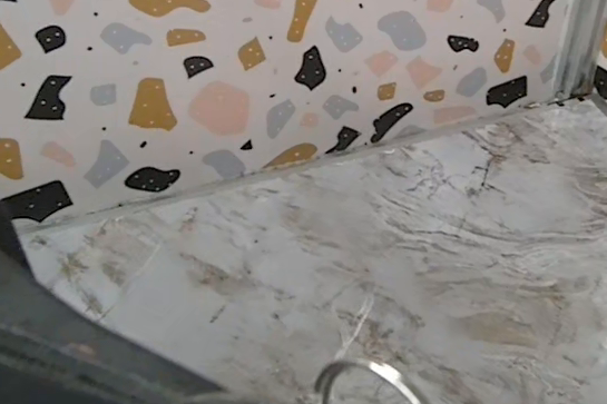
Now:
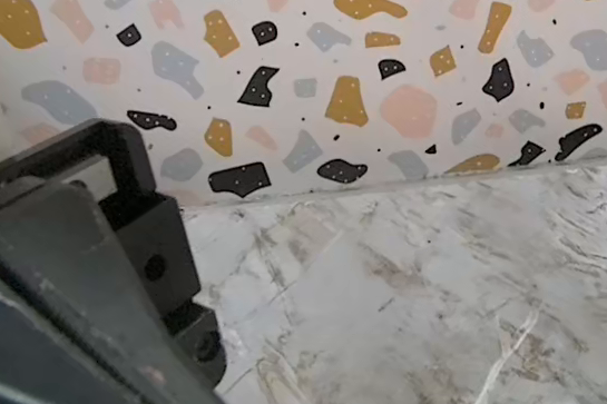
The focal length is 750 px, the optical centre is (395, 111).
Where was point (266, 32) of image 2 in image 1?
[53, 38]
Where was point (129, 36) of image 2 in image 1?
out of view
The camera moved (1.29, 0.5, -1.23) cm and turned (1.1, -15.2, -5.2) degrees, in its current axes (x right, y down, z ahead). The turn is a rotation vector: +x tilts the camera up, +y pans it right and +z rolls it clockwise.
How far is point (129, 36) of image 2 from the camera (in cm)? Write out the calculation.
In image 1: out of view, so can't triangulate
Estimated depth: about 64.6 cm
